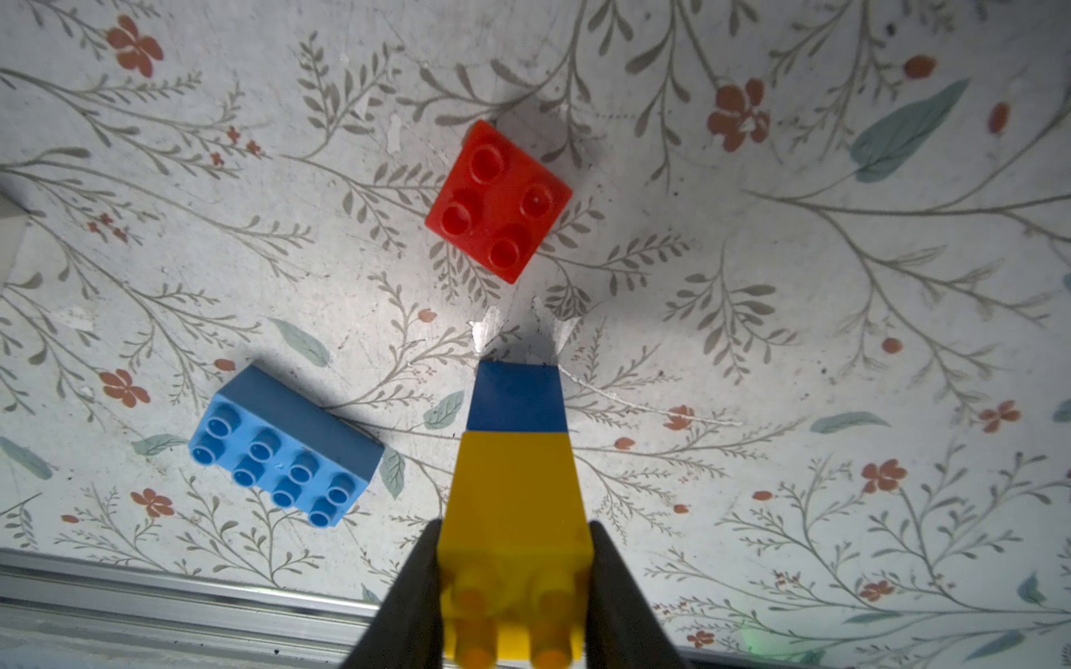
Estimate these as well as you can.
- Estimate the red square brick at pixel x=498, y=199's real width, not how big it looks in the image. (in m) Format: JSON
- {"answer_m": 0.031}
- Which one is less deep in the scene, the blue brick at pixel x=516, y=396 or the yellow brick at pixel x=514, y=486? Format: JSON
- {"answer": "yellow brick"}
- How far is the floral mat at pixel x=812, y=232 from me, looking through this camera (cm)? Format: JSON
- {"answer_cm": 12.7}
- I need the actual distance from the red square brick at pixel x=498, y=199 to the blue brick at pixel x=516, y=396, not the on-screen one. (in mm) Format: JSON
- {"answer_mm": 60}
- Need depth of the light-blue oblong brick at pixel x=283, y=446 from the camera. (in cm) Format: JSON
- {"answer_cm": 14.3}
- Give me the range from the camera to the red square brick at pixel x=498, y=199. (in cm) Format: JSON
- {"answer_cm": 10.7}
